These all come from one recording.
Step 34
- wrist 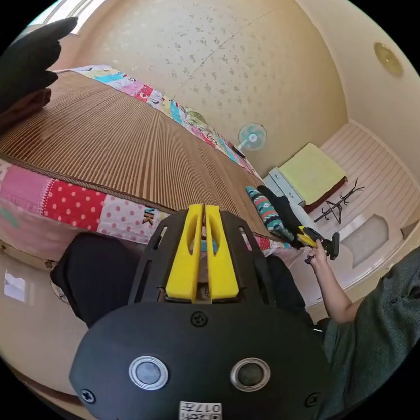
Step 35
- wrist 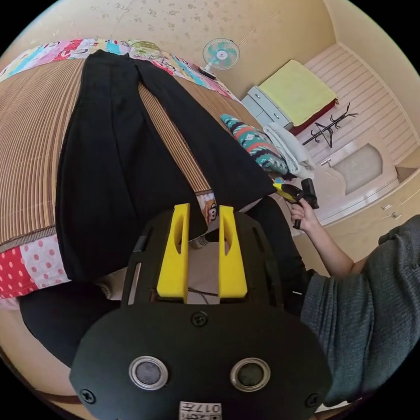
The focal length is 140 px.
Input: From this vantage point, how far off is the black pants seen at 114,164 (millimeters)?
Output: 260 mm
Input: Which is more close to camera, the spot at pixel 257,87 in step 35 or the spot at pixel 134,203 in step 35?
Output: the spot at pixel 134,203 in step 35
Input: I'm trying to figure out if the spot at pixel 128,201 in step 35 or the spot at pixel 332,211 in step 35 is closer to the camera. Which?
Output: the spot at pixel 128,201 in step 35
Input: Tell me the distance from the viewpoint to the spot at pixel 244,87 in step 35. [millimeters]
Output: 1959 mm
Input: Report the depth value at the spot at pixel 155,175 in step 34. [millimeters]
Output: 428 mm
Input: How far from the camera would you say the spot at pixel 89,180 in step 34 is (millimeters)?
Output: 246 mm
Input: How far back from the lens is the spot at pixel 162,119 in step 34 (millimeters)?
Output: 840 mm
